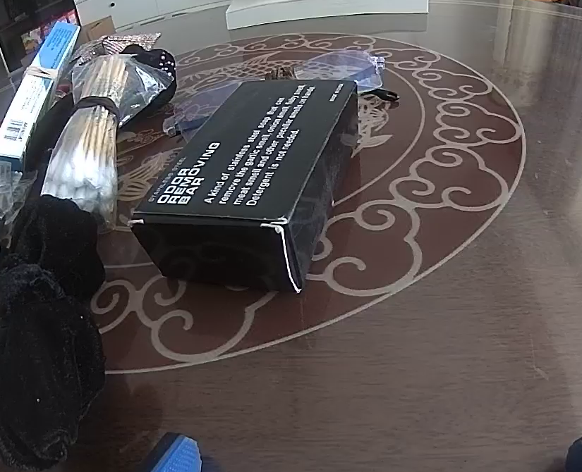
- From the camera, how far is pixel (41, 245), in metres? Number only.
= 0.144
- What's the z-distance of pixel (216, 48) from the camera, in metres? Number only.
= 0.371
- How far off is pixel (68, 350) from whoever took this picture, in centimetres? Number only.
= 11.5
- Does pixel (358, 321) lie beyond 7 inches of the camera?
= nope
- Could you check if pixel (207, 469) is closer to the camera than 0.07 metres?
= nope
